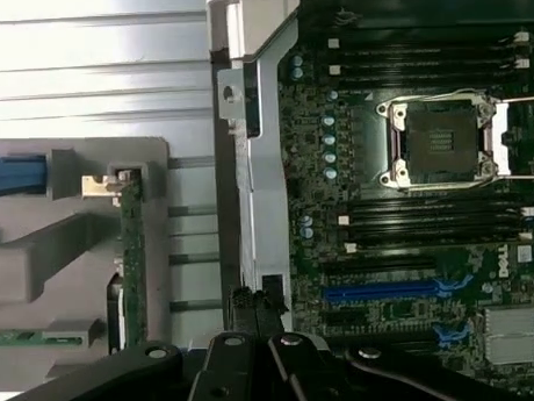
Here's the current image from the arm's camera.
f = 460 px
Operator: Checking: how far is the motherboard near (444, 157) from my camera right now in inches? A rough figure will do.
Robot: approx. 14 in
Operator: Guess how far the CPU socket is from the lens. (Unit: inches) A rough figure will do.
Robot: approx. 14 in
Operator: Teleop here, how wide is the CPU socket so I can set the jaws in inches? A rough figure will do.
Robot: approx. 3 in
